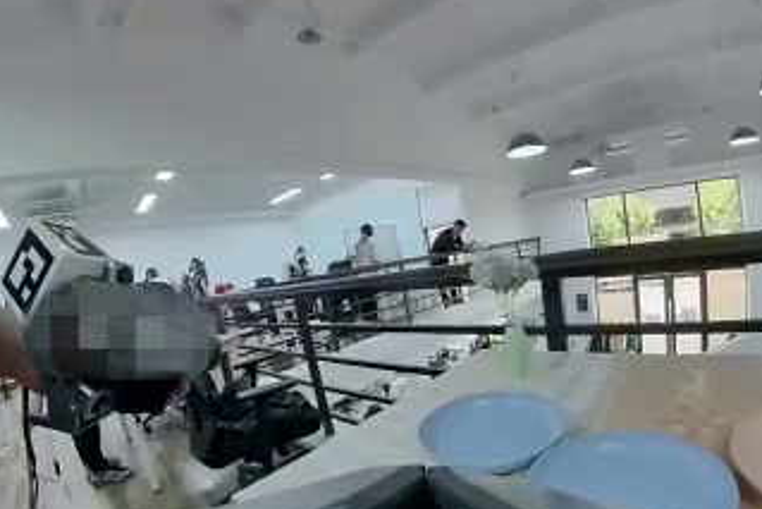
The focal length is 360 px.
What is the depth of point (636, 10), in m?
2.88
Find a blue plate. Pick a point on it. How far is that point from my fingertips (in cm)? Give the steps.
Where the fingertips would meet: pixel (409, 458), depth: about 10.7 cm
Blue plate: pixel (495, 431), depth: about 59.8 cm
Ahead = object depth - fingertip depth = 59.8 - 10.7 = 49.1 cm
Right of the fingertips: about 11.8 cm
Down from the fingertips: about 19.4 cm
Straight-line distance = sqrt(ahead^2 + right^2 + down^2) = sqrt(49.1^2 + 11.8^2 + 19.4^2) = 54.1 cm
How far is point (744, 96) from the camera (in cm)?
393.4
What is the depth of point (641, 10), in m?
2.87
